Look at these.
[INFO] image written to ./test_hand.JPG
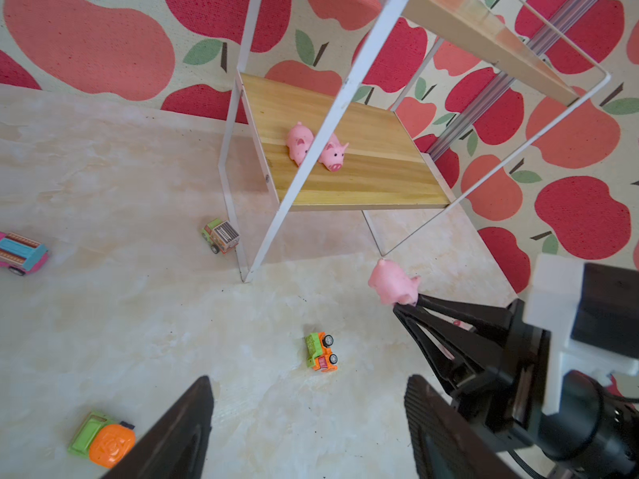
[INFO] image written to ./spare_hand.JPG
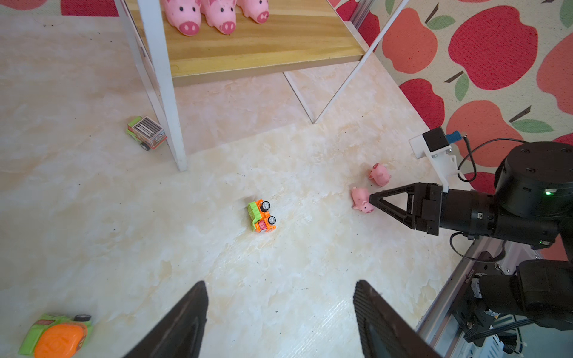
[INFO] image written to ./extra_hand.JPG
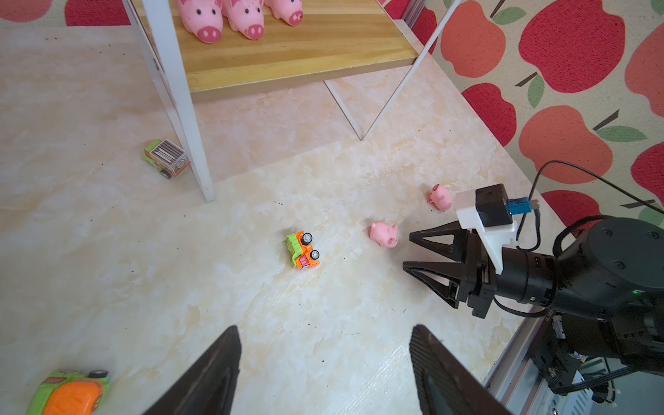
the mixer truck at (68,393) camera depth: 17.9 cm
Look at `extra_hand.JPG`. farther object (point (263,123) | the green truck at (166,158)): point (263,123)
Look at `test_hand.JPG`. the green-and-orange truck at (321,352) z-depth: 35.2 cm
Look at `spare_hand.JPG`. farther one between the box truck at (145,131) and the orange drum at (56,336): the box truck
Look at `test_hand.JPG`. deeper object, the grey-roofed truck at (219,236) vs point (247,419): the grey-roofed truck at (219,236)
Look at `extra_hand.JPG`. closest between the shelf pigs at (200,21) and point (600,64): the shelf pigs at (200,21)
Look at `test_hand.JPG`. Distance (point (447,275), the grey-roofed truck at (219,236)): 48.9 cm
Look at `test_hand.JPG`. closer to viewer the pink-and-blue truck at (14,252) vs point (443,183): the pink-and-blue truck at (14,252)
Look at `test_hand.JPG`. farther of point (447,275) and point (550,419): point (447,275)
